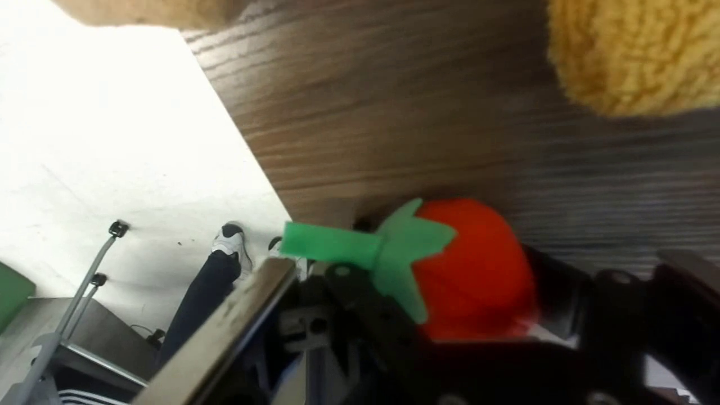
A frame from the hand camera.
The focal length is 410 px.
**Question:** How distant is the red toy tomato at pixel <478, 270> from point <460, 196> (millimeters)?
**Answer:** 31 millimetres

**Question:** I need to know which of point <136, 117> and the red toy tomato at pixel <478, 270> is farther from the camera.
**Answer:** point <136, 117>

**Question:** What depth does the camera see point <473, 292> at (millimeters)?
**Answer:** 121 millimetres

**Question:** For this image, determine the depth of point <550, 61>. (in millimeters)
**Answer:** 107 millimetres

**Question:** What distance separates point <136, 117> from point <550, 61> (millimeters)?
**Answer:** 1173 millimetres

